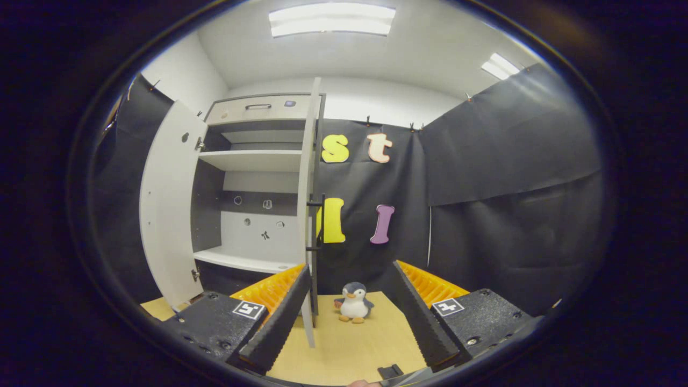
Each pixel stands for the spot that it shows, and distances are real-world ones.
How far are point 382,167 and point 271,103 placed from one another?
2.680ft

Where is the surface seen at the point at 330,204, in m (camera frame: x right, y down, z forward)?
(-0.087, 0.048, 1.020)

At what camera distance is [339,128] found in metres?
1.165

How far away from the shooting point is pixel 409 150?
1.173 m

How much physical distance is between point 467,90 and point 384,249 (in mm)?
2715

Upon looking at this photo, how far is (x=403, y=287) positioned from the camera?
0.105m

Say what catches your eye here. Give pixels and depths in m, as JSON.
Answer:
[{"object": "toy penguin", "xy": [353, 302], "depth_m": 0.655}]

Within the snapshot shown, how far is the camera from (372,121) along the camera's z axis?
1.259 meters

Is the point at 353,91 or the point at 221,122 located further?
the point at 353,91

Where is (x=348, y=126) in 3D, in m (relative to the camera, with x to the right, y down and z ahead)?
(0.023, -0.600, 1.179)

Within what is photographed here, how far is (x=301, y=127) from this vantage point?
644 mm

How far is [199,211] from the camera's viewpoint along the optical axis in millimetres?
535

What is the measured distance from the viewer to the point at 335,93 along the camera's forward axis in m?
1.435

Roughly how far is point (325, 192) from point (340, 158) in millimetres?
284

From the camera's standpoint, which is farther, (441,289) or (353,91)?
(353,91)

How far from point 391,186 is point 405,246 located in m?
0.480

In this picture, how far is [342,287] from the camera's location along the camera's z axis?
40.28 inches

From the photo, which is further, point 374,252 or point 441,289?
point 374,252
